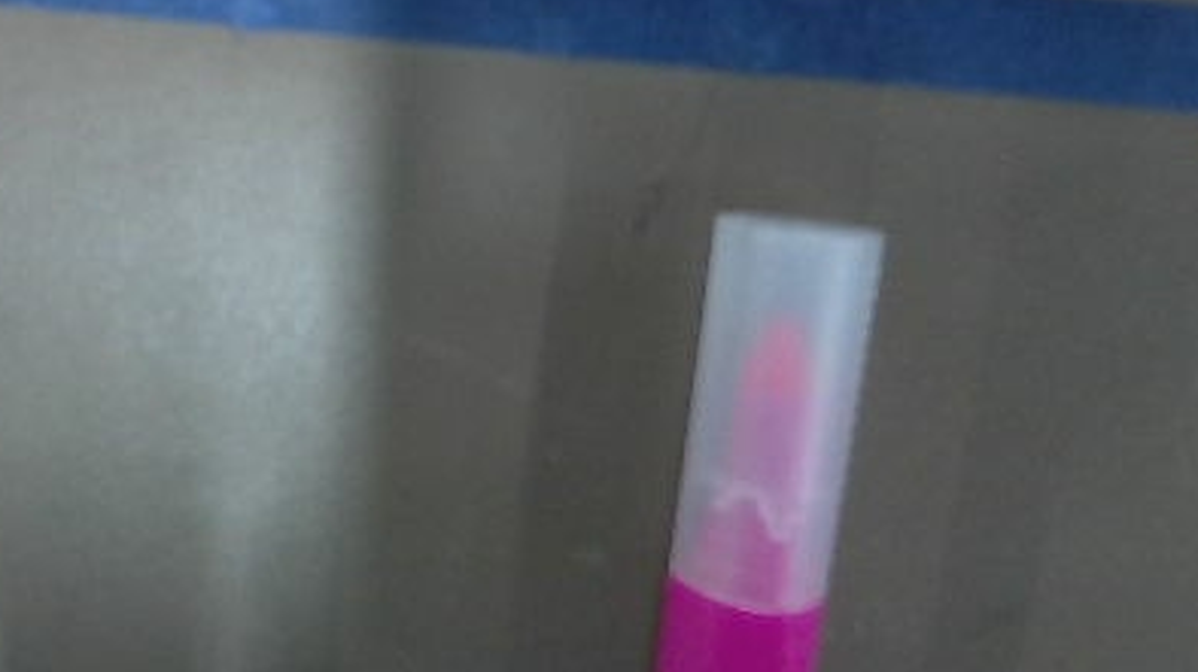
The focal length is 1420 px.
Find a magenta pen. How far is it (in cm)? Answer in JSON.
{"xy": [789, 284], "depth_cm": 13.8}
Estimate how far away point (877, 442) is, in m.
0.146
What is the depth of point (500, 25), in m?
0.135
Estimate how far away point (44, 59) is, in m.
0.135
